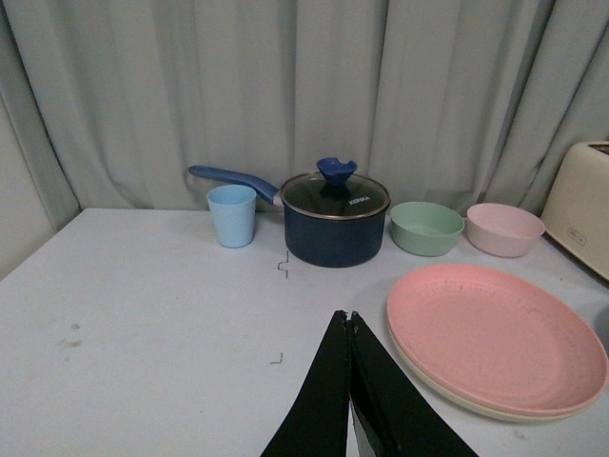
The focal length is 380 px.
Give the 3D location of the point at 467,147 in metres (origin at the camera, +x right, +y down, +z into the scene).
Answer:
(0.274, -0.146, 0.634)

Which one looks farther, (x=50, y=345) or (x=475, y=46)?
(x=475, y=46)

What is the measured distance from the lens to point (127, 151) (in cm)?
63.9

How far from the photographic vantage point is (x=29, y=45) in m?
0.54

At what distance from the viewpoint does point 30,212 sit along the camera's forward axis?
598 mm

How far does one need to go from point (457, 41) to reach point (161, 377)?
58.1cm

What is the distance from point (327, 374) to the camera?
7.5cm

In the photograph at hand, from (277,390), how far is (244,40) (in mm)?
463

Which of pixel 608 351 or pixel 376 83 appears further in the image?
pixel 376 83

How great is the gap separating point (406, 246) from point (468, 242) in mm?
124

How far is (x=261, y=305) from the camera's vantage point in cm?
49.9

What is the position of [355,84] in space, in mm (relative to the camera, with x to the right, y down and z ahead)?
(77, -225, 569)

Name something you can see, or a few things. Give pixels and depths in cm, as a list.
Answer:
- pink plate (494, 336): 44.6 cm

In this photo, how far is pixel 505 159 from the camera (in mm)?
638

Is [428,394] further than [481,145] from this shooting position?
No

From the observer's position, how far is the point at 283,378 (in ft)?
1.31

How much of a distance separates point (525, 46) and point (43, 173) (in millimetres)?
771

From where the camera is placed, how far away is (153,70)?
555mm
